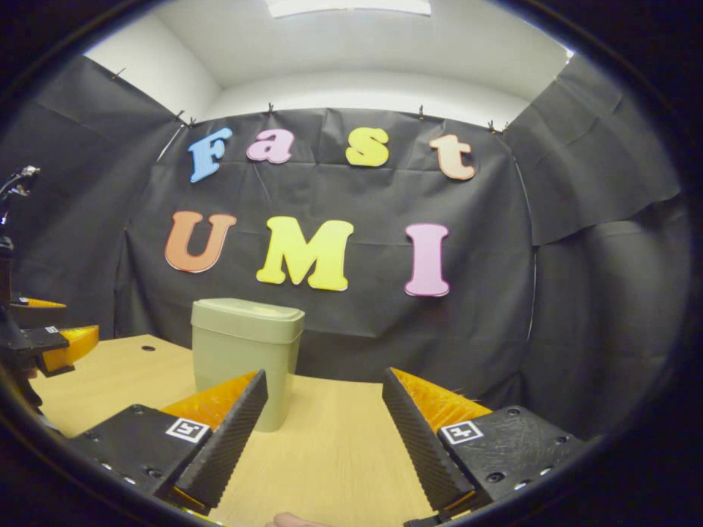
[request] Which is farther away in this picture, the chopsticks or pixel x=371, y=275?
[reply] not in the image
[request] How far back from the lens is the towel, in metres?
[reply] not found
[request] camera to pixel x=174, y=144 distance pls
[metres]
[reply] ~0.949 m
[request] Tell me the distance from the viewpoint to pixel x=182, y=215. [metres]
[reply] ~0.894 m
